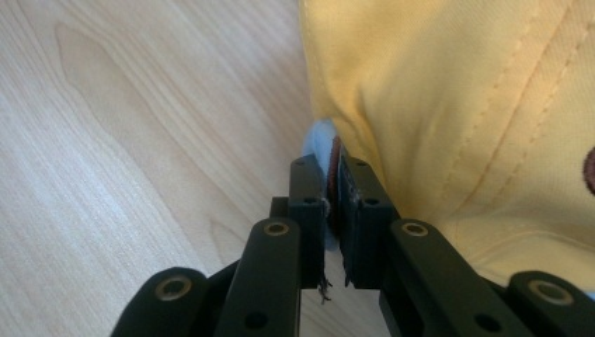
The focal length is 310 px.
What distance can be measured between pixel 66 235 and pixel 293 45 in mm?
140

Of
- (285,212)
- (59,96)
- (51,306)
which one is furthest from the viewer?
(59,96)

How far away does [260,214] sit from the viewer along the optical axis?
0.140 m

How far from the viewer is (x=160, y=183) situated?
13.8 cm

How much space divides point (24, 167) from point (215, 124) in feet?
0.277

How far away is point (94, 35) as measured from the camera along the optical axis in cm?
15.4

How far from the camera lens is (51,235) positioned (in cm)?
12.7

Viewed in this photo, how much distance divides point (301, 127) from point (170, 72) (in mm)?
72

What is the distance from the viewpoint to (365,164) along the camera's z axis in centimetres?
9.8

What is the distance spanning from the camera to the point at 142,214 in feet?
0.439

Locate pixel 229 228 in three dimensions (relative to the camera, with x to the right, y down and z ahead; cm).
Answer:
(-3.0, 2.7, 13.7)

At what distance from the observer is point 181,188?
139 millimetres

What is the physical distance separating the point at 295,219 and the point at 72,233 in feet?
0.355

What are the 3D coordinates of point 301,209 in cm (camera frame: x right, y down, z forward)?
(0.1, 1.1, 7.9)

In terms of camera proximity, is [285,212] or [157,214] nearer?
[285,212]

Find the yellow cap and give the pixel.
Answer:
[449, 90]

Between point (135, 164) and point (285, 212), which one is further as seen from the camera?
point (135, 164)

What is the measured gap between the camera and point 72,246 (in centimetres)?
12.7
